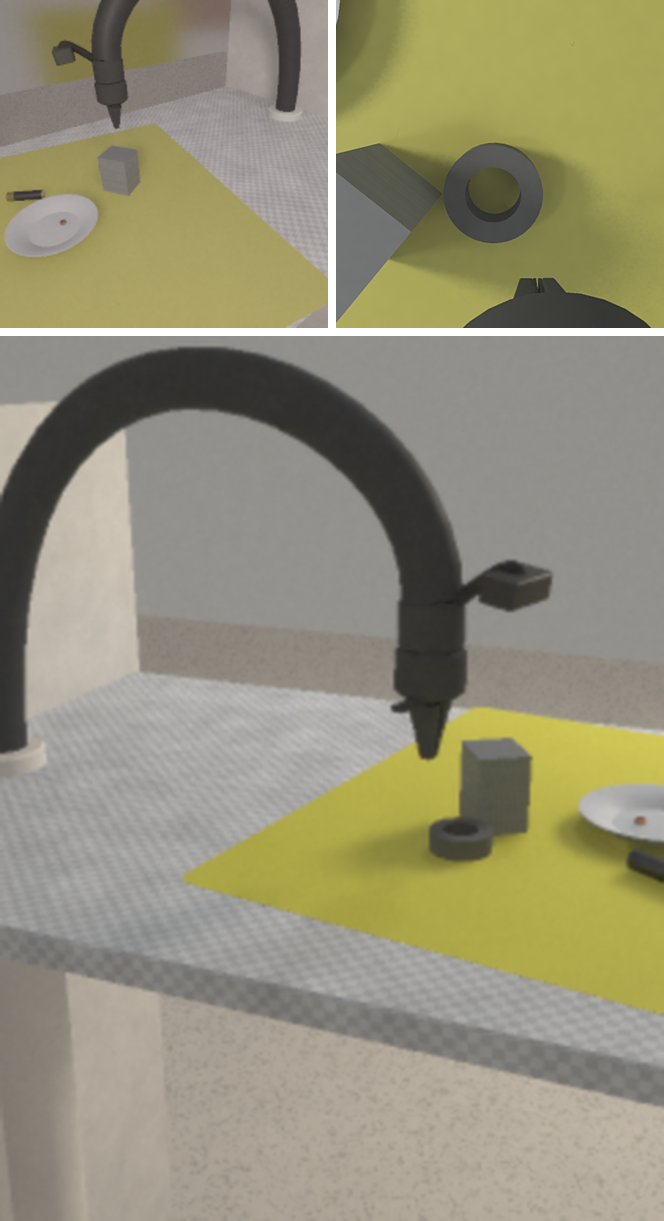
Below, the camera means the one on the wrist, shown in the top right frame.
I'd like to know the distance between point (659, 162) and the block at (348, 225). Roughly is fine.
18 centimetres
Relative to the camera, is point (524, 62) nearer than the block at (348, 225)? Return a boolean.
false
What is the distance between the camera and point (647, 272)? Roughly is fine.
24 centimetres
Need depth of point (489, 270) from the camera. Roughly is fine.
24 centimetres
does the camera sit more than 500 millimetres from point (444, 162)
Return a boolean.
false
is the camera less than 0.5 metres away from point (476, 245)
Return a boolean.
true
